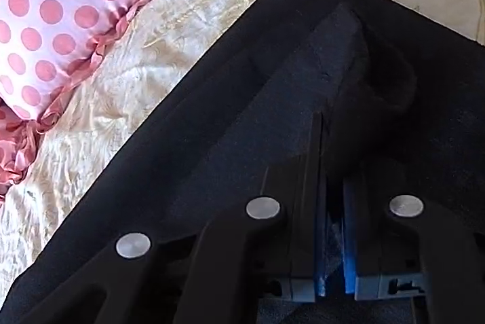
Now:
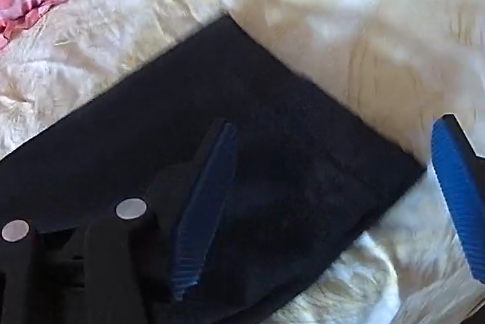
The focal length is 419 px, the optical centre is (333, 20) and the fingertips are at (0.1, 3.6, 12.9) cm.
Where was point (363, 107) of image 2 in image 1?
out of view
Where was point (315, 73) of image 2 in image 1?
[436, 4]
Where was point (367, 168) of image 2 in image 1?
out of view
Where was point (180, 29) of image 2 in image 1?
out of view
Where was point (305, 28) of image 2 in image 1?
out of view
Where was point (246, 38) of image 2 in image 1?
out of view
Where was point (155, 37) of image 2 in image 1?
[240, 8]
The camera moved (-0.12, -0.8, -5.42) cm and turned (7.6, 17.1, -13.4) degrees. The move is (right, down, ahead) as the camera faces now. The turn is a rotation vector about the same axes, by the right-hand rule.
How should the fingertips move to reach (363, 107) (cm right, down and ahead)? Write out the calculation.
Match in image 1: out of view, so can't triangulate
Estimated depth ≈ 19.0 cm
Right of the camera = (x - centre x) * depth / focal length = (363 - 333) * 19.0 / 419 = 1.4 cm
Down from the camera = (y - centre y) * depth / focal length = (107 - 20) * 19.0 / 419 = 3.9 cm
From the fingertips = (right, down, depth) - fingertips = (1.4, 3.9, 19.0) - (0.1, 3.6, 12.9) = (1.3, 0.3, 6.1) cm
Between the fingers? no
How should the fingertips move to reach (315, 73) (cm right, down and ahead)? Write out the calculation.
Match in image 1: (436, 4)
Lens distortion: too large to triangulate
Estimated depth ≈ 21.5 cm
Right of the camera = (x - centre x) * depth / focal length = (315 - 333) * 21.5 / 419 = -0.9 cm
Down from the camera = (y - centre y) * depth / focal length = (73 - 20) * 21.5 / 419 = 2.7 cm
From the fingertips = (right, down, depth) - fingertips = (-0.9, 2.7, 21.5) - (0.1, 3.6, 12.9) = (-1.0, -0.9, 8.6) cm
Between the fingers? no
